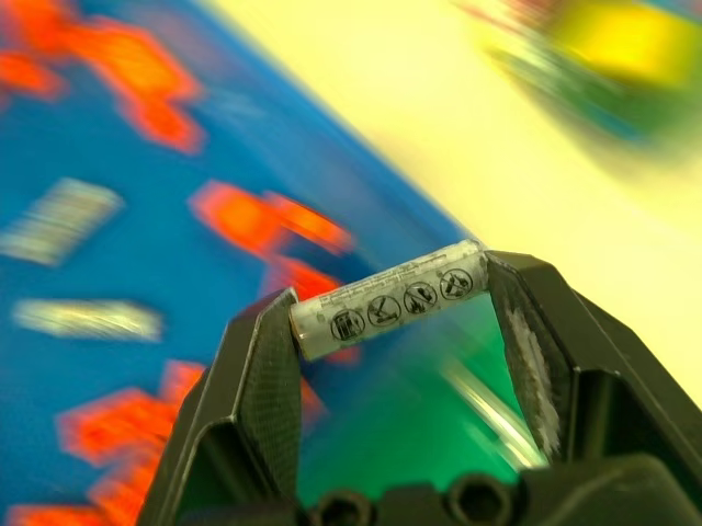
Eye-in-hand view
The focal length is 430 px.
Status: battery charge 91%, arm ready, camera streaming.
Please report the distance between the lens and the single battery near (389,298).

roughly 0.100 m

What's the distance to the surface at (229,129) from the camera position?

roughly 0.217 m

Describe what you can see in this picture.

Dark gripper jaws hold a pale cylinder with printed symbols above a blurred scene of blue, green and pale yellow areas, with orange pieces scattered on the blue.

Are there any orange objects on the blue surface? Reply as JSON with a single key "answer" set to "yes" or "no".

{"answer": "yes"}

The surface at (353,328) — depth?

roughly 0.101 m

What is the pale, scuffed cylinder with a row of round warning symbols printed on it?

It looks like a battery.

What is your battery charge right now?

My battery charge is 91%.

